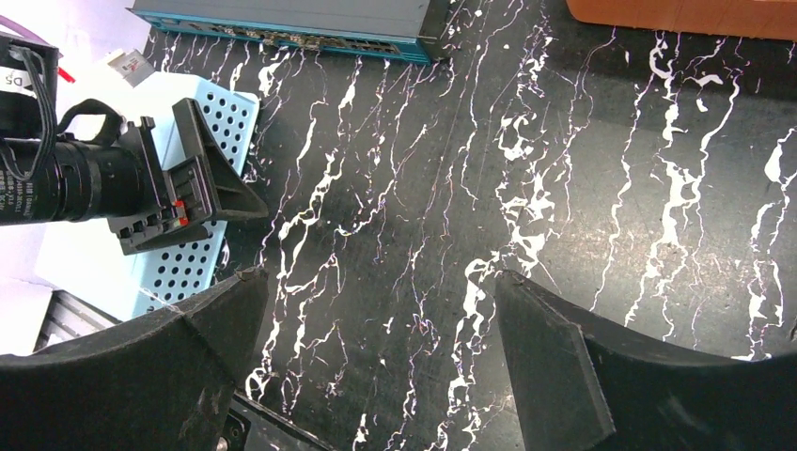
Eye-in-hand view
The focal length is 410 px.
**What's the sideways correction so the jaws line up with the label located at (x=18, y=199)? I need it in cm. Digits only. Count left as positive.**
22.6

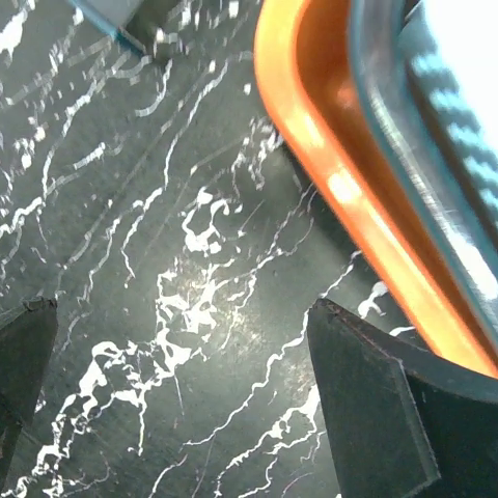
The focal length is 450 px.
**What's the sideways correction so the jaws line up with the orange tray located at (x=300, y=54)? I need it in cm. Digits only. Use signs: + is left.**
-4.9

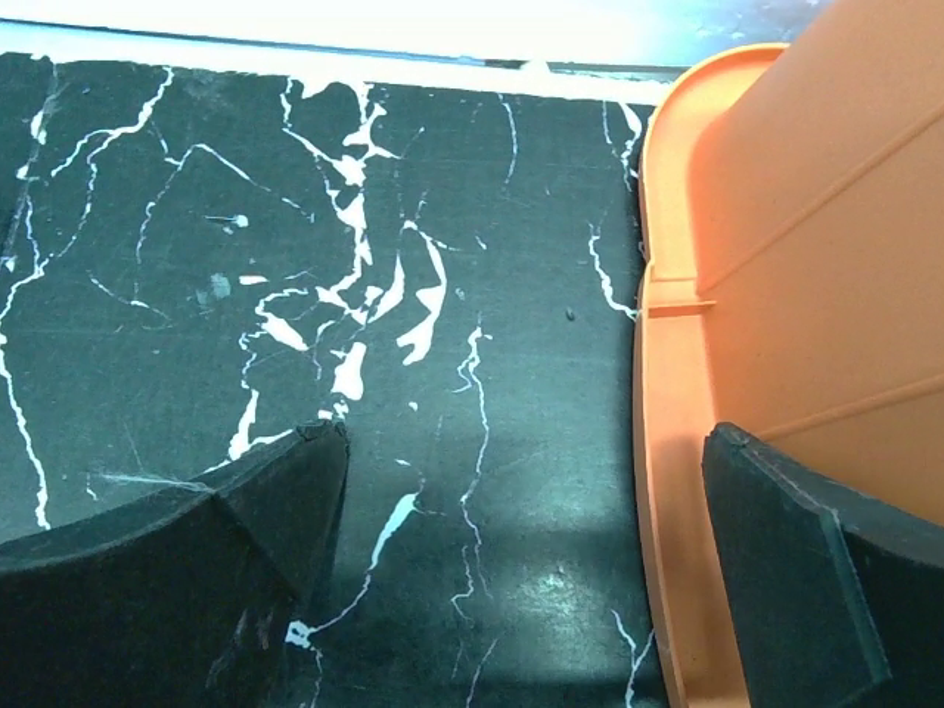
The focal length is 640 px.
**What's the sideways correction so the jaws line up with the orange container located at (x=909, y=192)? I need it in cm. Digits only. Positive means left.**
-7.4

